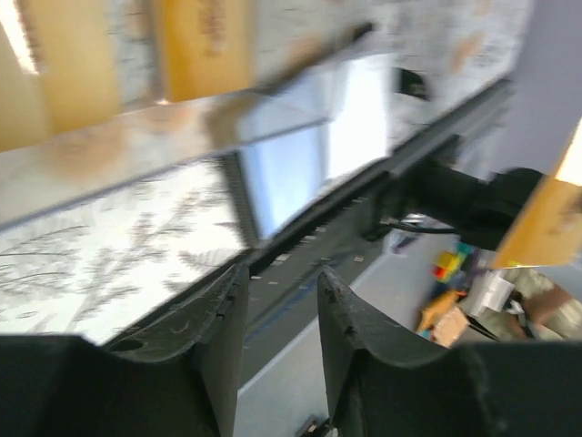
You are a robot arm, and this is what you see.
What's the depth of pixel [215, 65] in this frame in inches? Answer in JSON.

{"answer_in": 7.5}

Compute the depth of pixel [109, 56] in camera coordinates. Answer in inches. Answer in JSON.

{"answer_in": 6.2}

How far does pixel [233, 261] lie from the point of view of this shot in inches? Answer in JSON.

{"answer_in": 10.8}

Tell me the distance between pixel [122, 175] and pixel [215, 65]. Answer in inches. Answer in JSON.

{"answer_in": 2.7}

